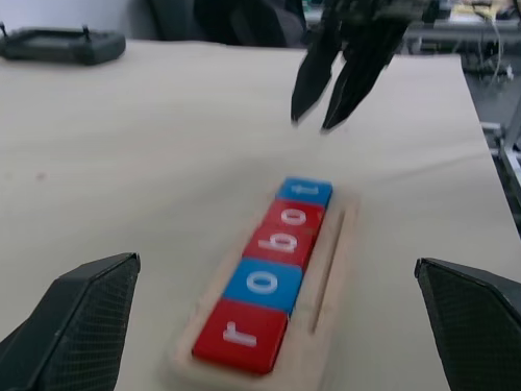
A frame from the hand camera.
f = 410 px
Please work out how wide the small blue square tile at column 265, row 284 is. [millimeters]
29 mm
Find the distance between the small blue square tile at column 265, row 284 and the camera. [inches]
6.9 in
